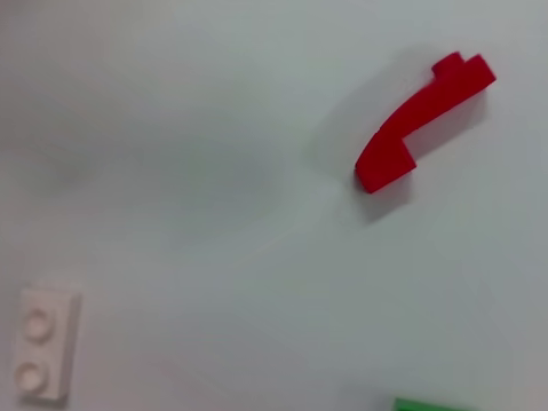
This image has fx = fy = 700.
1. i need the depth for the spot at pixel (438,262)
Give it in meters. Just the number.
0.206
2. how far away is the small white studded plate at (45,345) from the camera in this shot
Give it in meters. Just the number.
0.212
3. How far apart, point to point, are the spot at pixel (425,323) and the small white studded plate at (45,345), in meters? Just the number.
0.113
4. What distance separates the spot at pixel (499,88) from the camera, in meters? Just the number.
0.203
